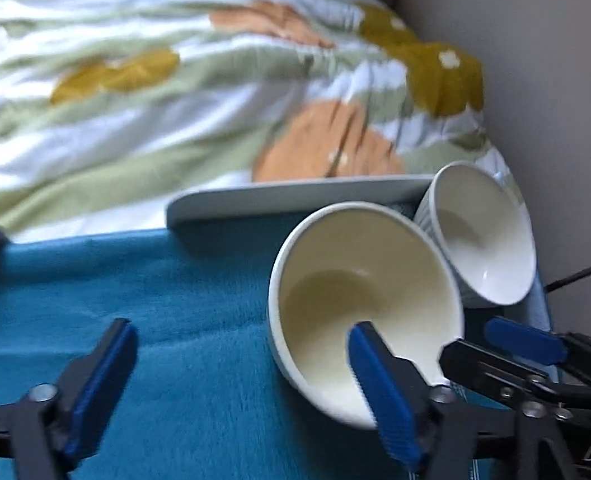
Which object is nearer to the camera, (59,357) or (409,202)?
(59,357)

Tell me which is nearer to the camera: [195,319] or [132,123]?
[195,319]

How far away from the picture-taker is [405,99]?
24.93 inches

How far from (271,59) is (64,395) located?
54.9cm

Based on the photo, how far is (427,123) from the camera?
64.9 cm

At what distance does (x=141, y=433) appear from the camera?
0.151 meters

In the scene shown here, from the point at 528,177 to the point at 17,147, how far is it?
43.10 inches

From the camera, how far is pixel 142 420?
6.06 inches

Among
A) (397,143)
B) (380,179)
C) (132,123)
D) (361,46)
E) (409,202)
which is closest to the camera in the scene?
(380,179)

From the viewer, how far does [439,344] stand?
175mm

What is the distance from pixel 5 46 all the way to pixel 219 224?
0.635 metres

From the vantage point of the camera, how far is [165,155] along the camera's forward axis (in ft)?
1.374

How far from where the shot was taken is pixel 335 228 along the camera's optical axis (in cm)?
18.2

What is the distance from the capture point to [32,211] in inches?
12.69

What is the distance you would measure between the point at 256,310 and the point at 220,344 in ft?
0.098

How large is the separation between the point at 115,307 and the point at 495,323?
0.223 m

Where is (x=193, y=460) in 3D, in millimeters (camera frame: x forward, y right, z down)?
(154, -51, 122)

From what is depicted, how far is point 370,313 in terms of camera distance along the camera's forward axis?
0.206m

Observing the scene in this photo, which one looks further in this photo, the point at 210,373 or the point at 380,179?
the point at 380,179

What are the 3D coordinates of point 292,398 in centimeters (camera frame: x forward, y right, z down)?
(18.9, 0.1, 9.3)

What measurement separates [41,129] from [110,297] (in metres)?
0.327

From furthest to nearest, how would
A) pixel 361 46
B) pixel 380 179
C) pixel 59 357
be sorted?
1. pixel 361 46
2. pixel 380 179
3. pixel 59 357

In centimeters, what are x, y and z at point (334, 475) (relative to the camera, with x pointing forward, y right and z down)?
(17.6, 2.9, 14.4)
